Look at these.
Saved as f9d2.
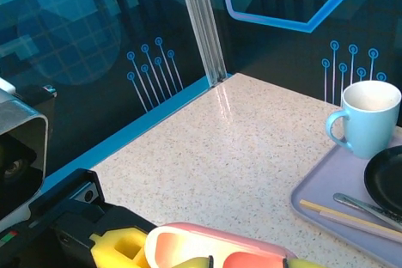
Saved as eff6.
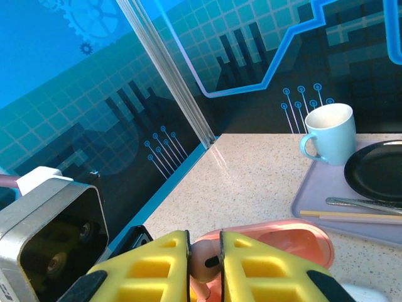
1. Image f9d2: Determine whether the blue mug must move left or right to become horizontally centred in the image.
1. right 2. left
2. left
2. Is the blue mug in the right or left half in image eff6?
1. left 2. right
2. right
